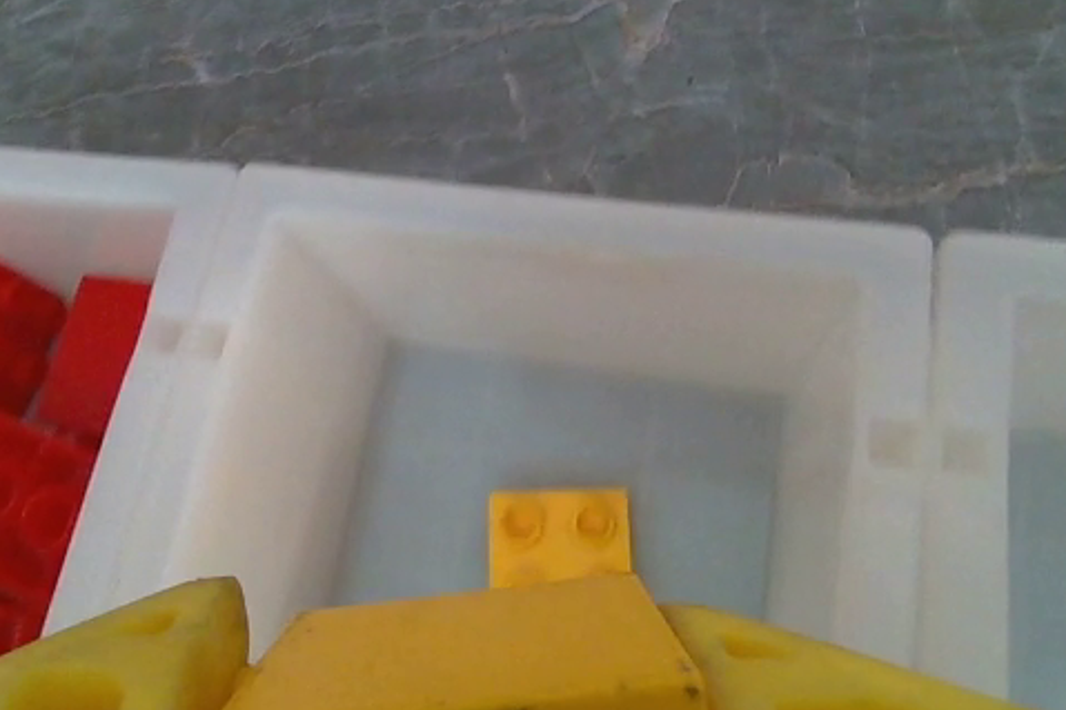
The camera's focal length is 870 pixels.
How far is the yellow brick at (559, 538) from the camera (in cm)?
19.5
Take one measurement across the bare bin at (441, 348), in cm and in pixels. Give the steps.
Real size ≈ 11.6 cm
Edge pixels: (185, 401), (920, 473)
Size in pixels = √((920 − 185)² + (473 − 401)²) = 739 px
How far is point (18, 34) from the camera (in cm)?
29.7
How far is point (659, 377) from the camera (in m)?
0.20
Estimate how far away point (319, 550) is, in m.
0.20
